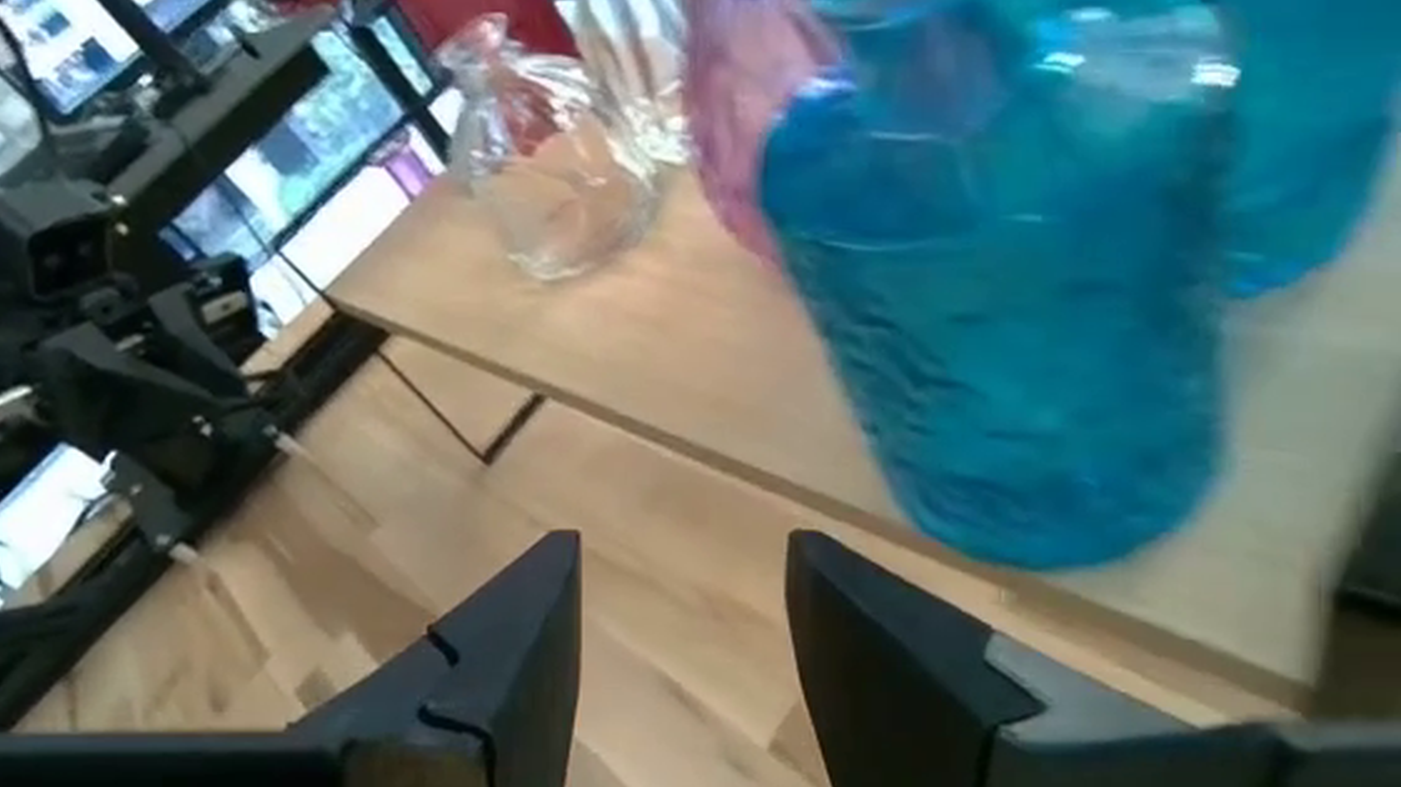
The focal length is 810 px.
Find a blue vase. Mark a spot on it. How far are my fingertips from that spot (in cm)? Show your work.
Where the fingertips would meet: pixel (698, 562), depth ≈ 10.9 cm
Blue vase: pixel (992, 173), depth ≈ 10.2 cm
Forward = object depth - fingertip depth = 10.2 - 10.9 = -0.7 cm
Right of the fingertips ≈ 3.6 cm
Down from the fingertips ≈ -5.0 cm
Total distance = √(forward² + right² + down²) = √((-0.7)² + 3.6² + (-5.0)²) = 6.2 cm
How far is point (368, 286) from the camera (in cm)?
38.4
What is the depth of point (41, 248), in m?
0.393
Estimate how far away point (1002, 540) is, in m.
0.145
